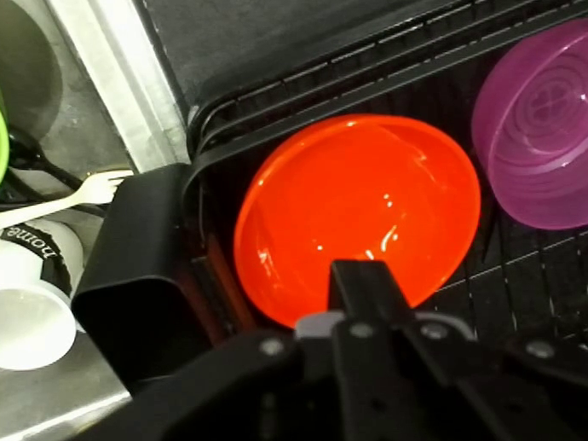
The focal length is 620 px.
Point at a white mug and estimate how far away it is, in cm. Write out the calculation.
Pixel: (16, 322)
Opposite edges: (13, 368), (28, 221)
Size in the image = sqrt((28 - 13)^2 + (368 - 221)^2) = 148 px
Physical size ≈ 12.6 cm
Distance from the camera = focal length * physical size / size in the image = 620 * 12.6 / 148 = 52.8 cm
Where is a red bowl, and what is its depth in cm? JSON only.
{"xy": [365, 189], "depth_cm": 38.6}
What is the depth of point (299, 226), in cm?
38.5
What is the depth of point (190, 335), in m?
0.331
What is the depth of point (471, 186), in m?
0.340
